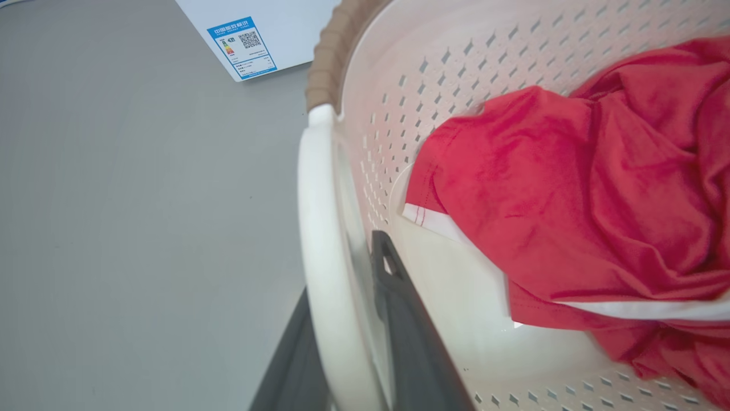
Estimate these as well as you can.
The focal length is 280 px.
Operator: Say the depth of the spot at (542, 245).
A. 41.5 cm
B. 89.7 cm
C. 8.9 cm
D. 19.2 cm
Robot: D. 19.2 cm
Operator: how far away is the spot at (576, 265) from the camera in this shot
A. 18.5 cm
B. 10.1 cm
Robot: A. 18.5 cm
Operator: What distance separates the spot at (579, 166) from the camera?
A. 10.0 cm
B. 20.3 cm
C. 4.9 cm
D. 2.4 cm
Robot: B. 20.3 cm
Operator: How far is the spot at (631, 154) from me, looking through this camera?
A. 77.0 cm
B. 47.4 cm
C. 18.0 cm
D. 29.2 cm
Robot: C. 18.0 cm
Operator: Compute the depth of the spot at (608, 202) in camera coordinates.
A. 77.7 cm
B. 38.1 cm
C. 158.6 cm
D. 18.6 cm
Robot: D. 18.6 cm
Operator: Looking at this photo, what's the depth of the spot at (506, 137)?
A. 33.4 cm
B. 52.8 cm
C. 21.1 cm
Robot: C. 21.1 cm
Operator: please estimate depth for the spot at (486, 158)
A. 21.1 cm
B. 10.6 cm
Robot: A. 21.1 cm
